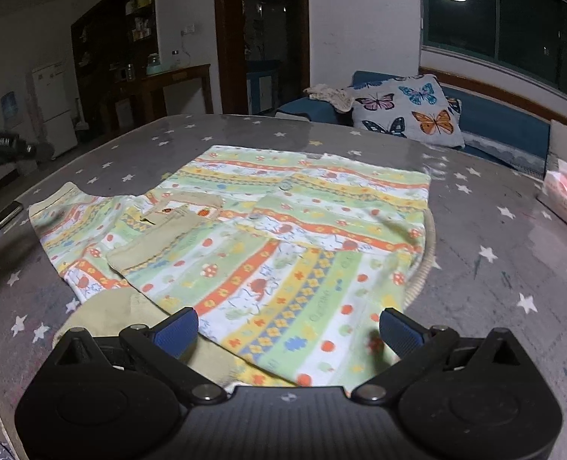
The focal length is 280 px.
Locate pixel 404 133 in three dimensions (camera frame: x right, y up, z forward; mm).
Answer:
(613, 494, 1274)

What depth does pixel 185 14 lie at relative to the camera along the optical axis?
76.35 inches

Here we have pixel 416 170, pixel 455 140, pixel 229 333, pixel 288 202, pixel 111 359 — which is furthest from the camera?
pixel 455 140

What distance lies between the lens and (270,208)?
29.3 centimetres

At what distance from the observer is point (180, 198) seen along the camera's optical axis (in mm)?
319

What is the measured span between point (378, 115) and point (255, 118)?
0.95 m

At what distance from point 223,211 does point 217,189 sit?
0.06 m

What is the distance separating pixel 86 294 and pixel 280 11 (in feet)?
14.35

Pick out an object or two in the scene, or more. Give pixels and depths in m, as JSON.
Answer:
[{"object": "blue sofa", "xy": [492, 121], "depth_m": 1.260}, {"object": "grey star-print table", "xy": [496, 283], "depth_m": 0.193}, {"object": "butterfly cushion", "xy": [409, 110], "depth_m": 1.278}]

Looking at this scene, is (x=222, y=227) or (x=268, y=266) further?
(x=222, y=227)

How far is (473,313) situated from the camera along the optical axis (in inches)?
6.76

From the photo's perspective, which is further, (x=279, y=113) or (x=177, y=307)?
(x=279, y=113)

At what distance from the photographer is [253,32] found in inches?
124.93

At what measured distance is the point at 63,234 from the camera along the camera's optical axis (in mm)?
273

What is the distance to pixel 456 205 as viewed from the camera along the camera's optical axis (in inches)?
11.69

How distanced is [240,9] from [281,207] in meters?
2.61

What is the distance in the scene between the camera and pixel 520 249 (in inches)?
8.87

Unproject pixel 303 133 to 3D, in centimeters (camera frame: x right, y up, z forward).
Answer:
(3.8, 18.2, 50.9)
